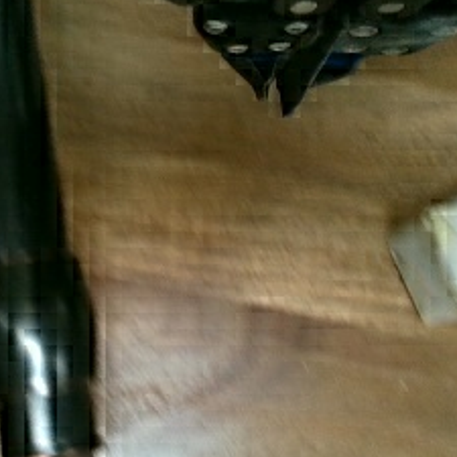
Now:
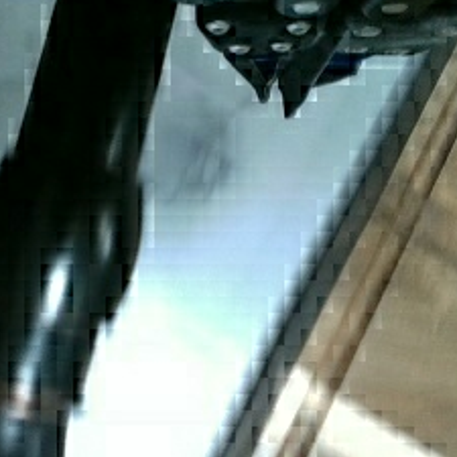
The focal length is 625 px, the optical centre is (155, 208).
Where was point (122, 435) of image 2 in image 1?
out of view
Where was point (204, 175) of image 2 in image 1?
out of view
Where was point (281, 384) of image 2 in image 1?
out of view
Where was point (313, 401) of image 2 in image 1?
out of view
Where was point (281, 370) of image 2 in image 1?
out of view
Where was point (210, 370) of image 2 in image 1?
out of view
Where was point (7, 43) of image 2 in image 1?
out of view
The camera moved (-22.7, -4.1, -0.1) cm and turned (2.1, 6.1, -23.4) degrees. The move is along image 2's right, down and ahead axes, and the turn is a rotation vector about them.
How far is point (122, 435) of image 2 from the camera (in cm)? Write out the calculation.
Match in image 1: out of view, so can't triangulate
Depth: about 17.3 cm
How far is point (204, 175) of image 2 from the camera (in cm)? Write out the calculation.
Match in image 1: out of view, so can't triangulate
Depth: about 20.0 cm
